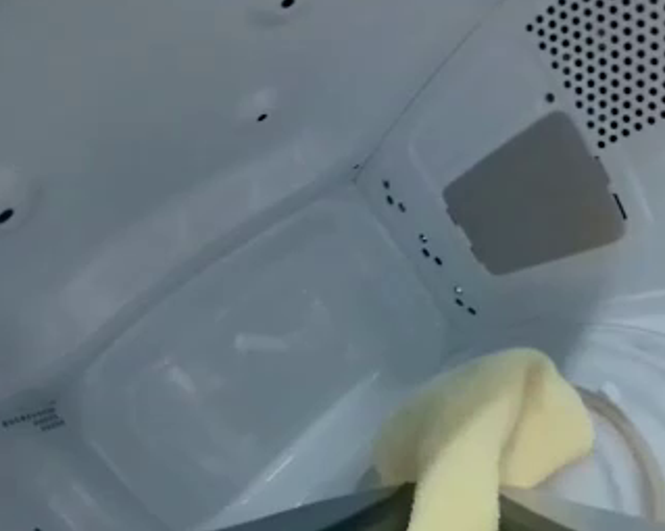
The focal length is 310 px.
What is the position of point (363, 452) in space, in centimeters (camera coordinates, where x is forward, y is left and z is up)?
(20.1, -1.5, -13.2)

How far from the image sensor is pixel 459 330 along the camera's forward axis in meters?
0.251

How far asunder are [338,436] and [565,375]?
17.4 centimetres

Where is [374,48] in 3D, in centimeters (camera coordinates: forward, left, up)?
(14.5, -1.3, 10.5)

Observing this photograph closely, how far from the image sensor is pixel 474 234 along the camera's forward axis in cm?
19.2

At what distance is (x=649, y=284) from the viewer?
0.101 meters

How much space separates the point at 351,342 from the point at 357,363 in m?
0.018

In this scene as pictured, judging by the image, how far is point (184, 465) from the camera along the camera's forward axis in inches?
7.90

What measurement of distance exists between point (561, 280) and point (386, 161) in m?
0.149

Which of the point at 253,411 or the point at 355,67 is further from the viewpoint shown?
the point at 253,411

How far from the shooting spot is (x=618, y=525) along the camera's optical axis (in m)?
0.038

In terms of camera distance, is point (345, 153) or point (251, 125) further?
point (345, 153)

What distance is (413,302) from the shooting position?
0.268 m

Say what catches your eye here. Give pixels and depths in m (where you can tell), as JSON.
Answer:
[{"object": "perforated vent", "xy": [624, 38]}, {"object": "yellow cloth", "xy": [478, 432]}, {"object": "grey cover panel", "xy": [530, 196], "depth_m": 0.144}]

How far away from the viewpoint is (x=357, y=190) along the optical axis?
0.908 ft

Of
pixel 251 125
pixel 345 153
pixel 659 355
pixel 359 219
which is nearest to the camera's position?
pixel 659 355

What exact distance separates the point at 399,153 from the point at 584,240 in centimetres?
13.6

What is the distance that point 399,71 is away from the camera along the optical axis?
16.1 cm
